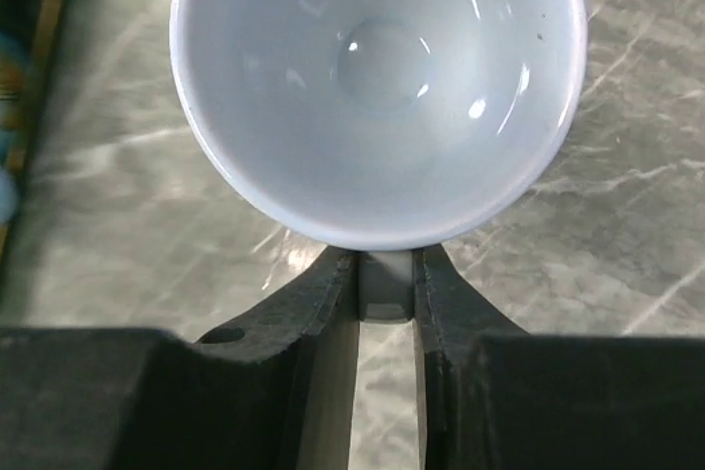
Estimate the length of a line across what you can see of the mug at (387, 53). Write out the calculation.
True span ≈ 8.7 cm
Endpoints: (171, 53), (584, 53)
Span in pixels = 584 − 171 = 413 px
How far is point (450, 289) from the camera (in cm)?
9.6
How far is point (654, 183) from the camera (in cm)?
25.4
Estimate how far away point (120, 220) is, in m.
0.290
